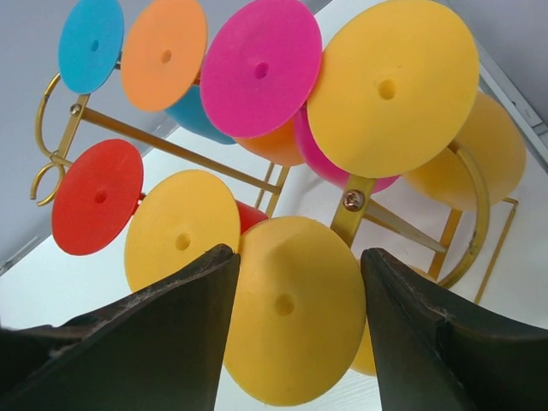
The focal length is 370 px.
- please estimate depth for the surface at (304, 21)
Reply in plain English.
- Close to 17.7 cm.
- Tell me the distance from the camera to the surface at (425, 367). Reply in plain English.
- I'd say 7.1 cm.
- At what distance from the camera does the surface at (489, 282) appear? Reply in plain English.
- I'd estimate 40.5 cm.
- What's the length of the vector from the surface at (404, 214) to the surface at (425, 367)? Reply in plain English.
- roughly 42.1 cm
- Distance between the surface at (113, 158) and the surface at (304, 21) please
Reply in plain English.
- roughly 14.3 cm
